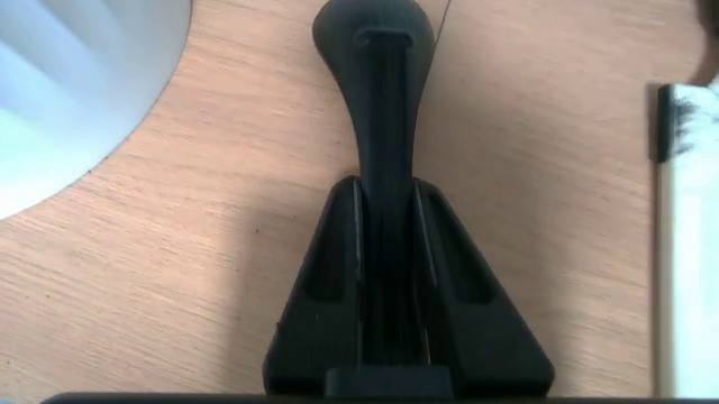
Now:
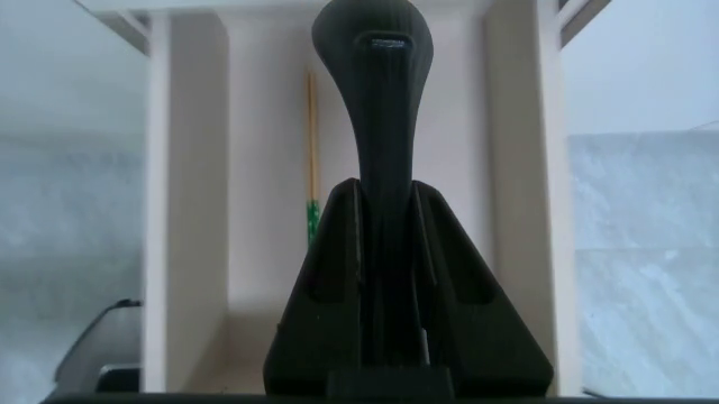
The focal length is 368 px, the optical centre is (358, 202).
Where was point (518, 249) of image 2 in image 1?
out of view
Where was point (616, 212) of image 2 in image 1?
out of view
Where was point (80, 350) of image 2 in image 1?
out of view
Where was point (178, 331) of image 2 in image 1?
out of view
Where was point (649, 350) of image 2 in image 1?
out of view
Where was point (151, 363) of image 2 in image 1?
out of view
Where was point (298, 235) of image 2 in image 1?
out of view
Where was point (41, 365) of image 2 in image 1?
out of view
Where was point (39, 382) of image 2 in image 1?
out of view
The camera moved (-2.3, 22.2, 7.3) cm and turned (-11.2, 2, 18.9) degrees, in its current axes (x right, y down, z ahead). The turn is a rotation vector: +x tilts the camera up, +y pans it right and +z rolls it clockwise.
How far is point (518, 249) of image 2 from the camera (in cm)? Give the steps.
Same point in image 1: out of view, so can't triangulate
Depth: about 35.9 cm
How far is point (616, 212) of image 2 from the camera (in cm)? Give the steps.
Same point in image 1: out of view, so can't triangulate
Depth: about 76.1 cm
